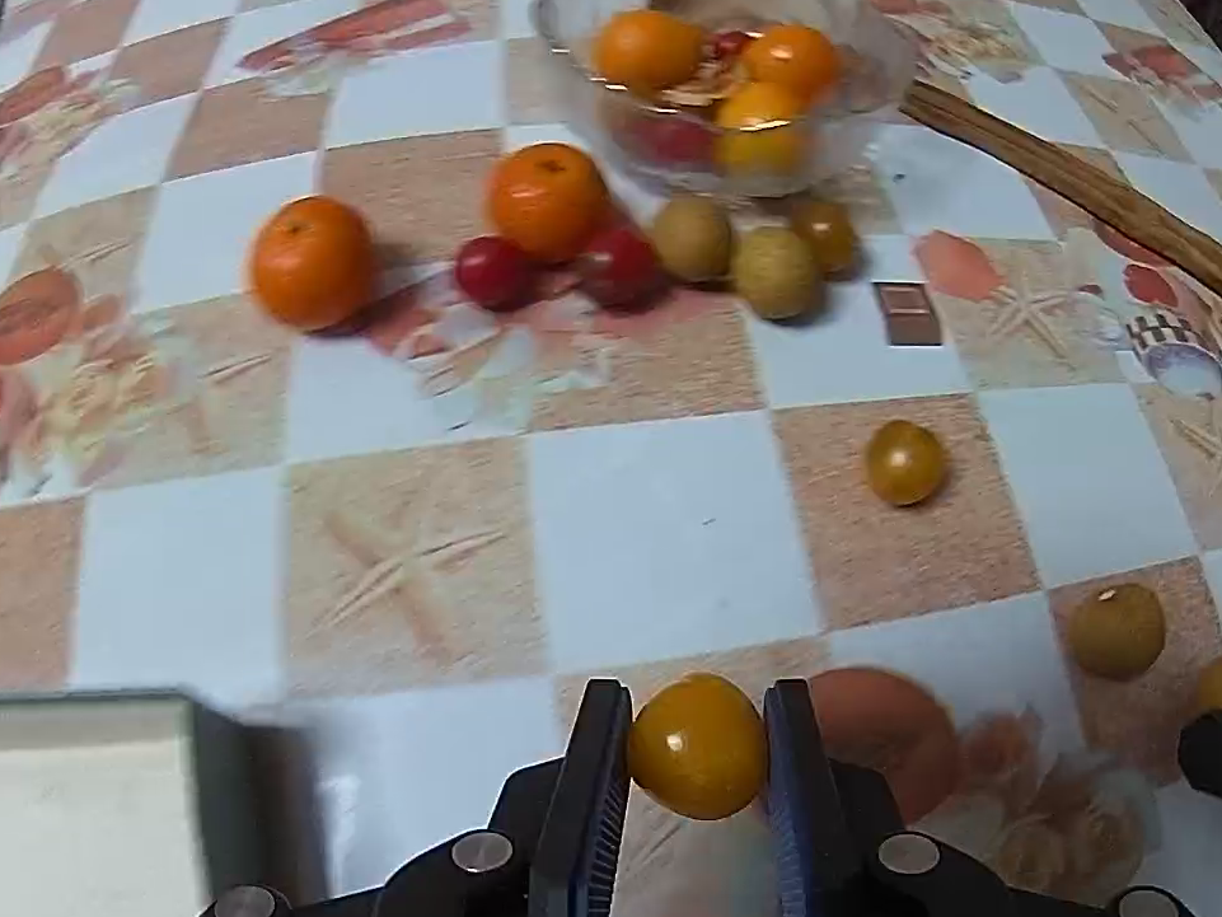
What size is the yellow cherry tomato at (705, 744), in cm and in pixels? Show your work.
Actual size ~ 2.0 cm
Opposite edges: (657, 800), (747, 697)
Size in pixels = sqrt((747 - 657)**2 + (800 - 697)**2) = 137 px
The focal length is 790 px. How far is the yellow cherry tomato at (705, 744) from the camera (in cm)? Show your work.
Depth = focal length * actual size / size in pixels = 790 * 2.0 / 137 = 11.5 cm
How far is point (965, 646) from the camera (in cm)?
19.1
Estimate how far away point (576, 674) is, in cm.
17.6
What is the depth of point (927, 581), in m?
0.20
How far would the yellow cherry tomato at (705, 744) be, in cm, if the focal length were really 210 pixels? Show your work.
Depth = focal length * actual size / size in pixels = 210 * 2.0 / 137 = 3.1 cm
